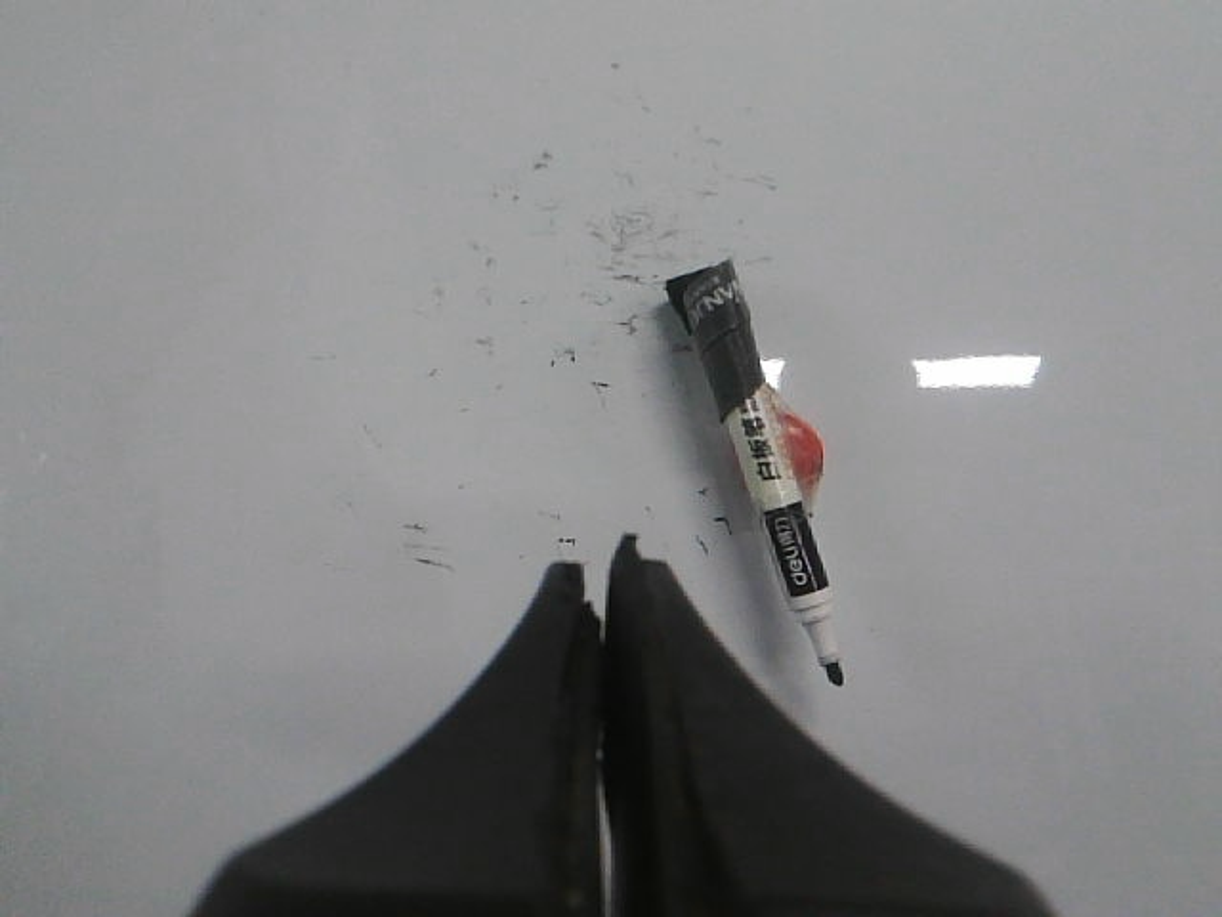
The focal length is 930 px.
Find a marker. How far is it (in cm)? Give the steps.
Pixel: (707, 297)
Edge pixels: (698, 272), (835, 683)
Apparent span = sqrt((835 - 698)^2 + (683 - 272)^2) = 433 px
True span ≈ 13.7 cm
Depth = focal length * true span / apparent span = 930 * 13.7 / 433 = 29.4 cm
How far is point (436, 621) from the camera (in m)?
0.317
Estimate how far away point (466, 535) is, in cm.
31.8
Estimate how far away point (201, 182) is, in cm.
33.3
